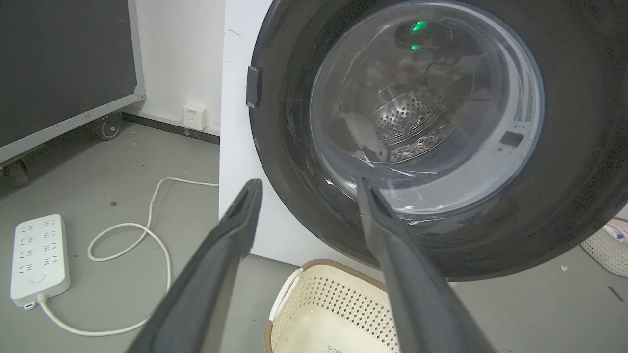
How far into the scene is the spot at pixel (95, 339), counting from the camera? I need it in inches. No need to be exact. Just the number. 17
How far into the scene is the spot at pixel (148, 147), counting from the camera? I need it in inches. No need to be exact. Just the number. 41
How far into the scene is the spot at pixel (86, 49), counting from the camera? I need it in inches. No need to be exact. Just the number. 29
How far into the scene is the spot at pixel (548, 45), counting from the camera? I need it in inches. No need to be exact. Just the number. 12
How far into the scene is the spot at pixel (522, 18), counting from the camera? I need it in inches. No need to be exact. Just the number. 11
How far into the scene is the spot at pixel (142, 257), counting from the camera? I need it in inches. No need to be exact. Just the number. 24
